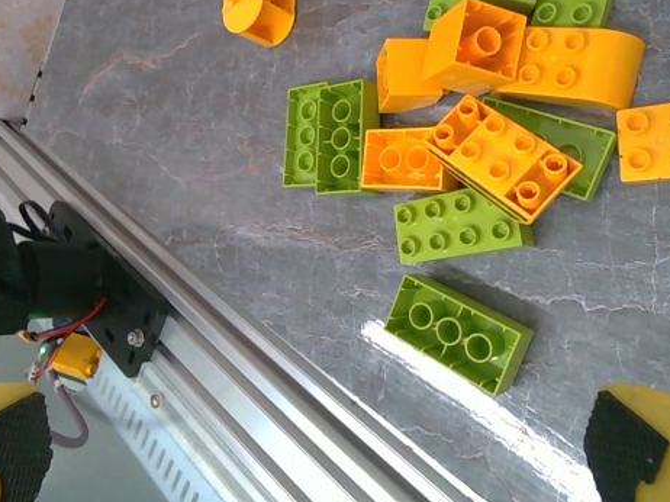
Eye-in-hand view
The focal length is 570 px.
Question: If you flipped this picture across its vertical axis, on which side of the green brick at (458, 331) would the orange brick at (662, 138) be: right or left?
[1] left
[2] right
Answer: [1] left

Question: If the gripper's lateral error is its position minus the orange brick at (662, 138)'s, with rightward positive in the camera view, is that error negative or positive?
[1] negative
[2] positive
Answer: [1] negative

Question: If this picture were projected onto a screen, which side would the green brick at (458, 331) be on for the audience in front: left or right?
[1] right
[2] left
Answer: [1] right

